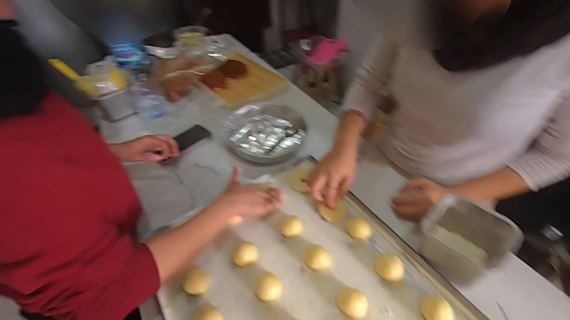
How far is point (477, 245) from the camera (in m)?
0.47
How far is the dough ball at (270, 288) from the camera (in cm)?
49.7
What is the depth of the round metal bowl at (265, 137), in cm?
79.2
